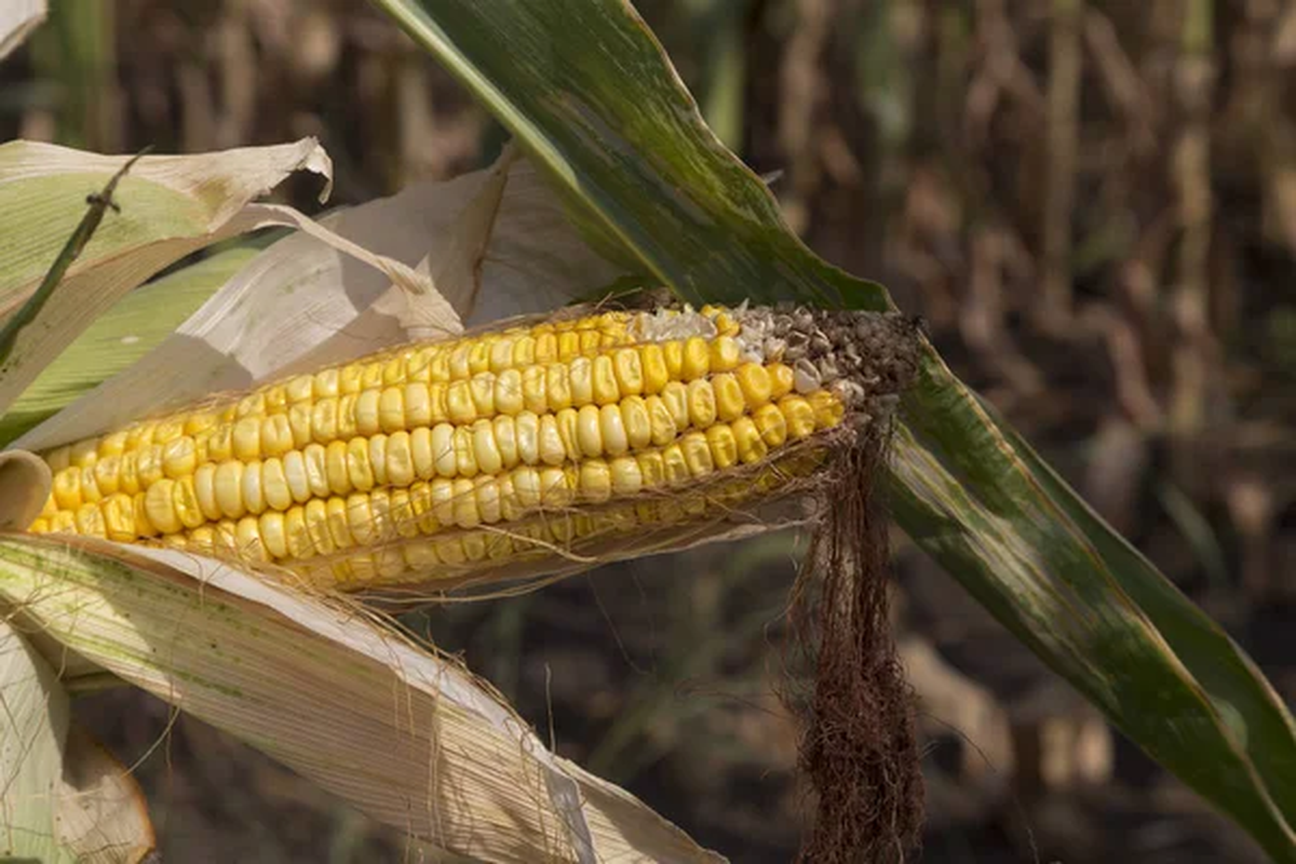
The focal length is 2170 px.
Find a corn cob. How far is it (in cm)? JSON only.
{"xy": [493, 443], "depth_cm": 41.3}
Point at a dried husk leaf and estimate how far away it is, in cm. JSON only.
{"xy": [351, 297], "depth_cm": 45.7}
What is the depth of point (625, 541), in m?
0.437
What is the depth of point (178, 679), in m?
0.421
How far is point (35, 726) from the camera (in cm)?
42.3
